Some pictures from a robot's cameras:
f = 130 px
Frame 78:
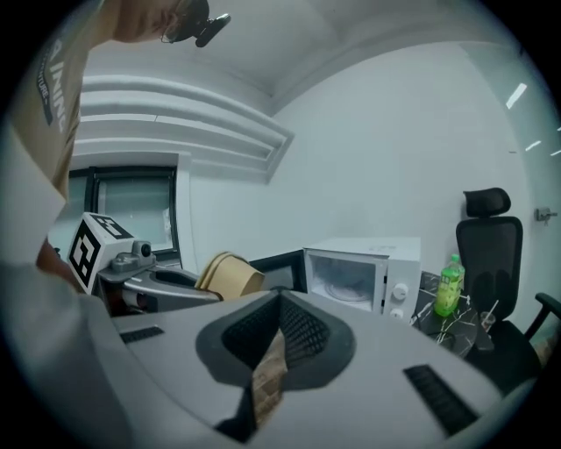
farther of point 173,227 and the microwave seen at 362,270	point 173,227
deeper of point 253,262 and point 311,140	point 311,140
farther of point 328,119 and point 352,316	point 328,119
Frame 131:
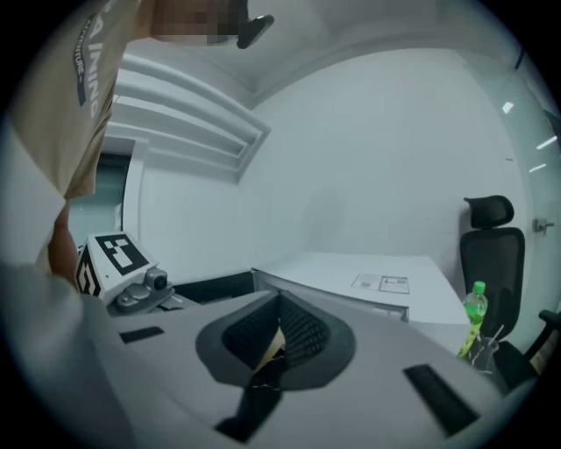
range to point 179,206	36.8 inches
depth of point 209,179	45.3 inches
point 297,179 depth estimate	37.3 inches
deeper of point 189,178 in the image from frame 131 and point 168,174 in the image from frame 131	point 189,178 in the image from frame 131
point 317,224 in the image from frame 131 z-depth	34.2 inches
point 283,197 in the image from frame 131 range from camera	40.2 inches
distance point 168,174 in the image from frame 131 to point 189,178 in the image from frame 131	7.7 inches
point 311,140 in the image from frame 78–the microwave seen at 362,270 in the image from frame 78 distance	46.5 inches
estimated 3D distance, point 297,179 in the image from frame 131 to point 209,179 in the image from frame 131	33.1 inches
